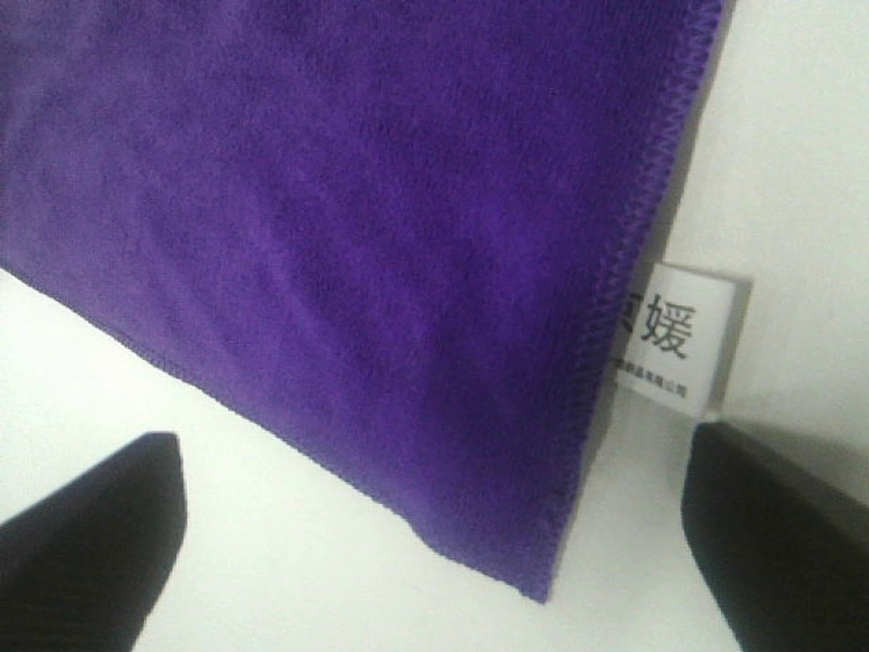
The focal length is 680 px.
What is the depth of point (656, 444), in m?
0.114
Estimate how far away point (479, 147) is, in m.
0.127
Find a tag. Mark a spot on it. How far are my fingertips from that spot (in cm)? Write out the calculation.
Where the fingertips would meet: at (435, 479), depth ≈ 12.0 cm
Tag: at (674, 325), depth ≈ 10.8 cm
Forward = object depth − fingertip depth = 10.8 − 12.0 = -1.2 cm
Right of the fingertips ≈ 3.8 cm
Down from the fingertips ≈ -2.8 cm
Total distance = √(forward² + right² + down²) = √((-1.2)² + 3.8² + (-2.8)²) = 4.9 cm
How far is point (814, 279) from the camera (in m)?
0.097
